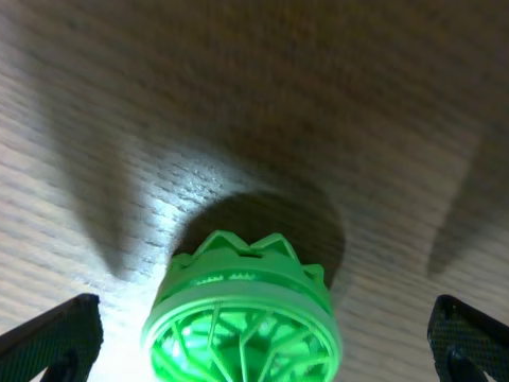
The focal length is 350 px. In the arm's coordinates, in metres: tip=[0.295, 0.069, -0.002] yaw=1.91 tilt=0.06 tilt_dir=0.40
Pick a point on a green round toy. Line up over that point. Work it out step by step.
Green round toy: at (240, 325)
Going straight down, the gripper lands at: (256, 313)
Offset right in the image ≈ -0.004 m
Offset up in the image ≈ 0.010 m, after correcting for the viewing angle (in raw pixels, the point is below the landing spot)
Image right, in the arm's axes = (cos(yaw), sin(yaw)) = (cos(1.91), sin(1.91)) = (-0.333, 0.943)
Image up, in the arm's axes = (-sin(yaw), cos(yaw)) = (-0.943, -0.333)
Move = offset right × image right + offset up × image up = -0.004 × (-0.333, 0.943) + 0.010 × (-0.943, -0.333) = (-0.008, -0.007) m
New position = tip + move = (0.295, 0.069) + (-0.008, -0.007) = (0.287, 0.062) m
Length of the move = √((-0.008)² + (-0.007)²) = 0.011 m
Lined up to begin with (within 0.02 m)? 0.011 < 0.02, so yes
